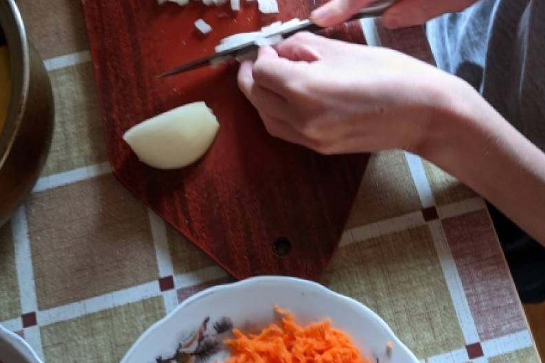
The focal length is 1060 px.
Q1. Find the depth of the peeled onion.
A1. approx. 73.9 centimetres

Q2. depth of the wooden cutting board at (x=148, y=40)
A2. approx. 78.4 centimetres

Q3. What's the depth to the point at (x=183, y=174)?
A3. approx. 74.6 centimetres

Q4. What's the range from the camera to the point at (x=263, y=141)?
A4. approx. 75.4 centimetres

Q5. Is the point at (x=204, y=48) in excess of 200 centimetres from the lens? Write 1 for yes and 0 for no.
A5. 0

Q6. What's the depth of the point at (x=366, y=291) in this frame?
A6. approx. 71.7 centimetres

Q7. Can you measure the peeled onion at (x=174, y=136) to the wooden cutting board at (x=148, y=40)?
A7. approx. 8.5 centimetres

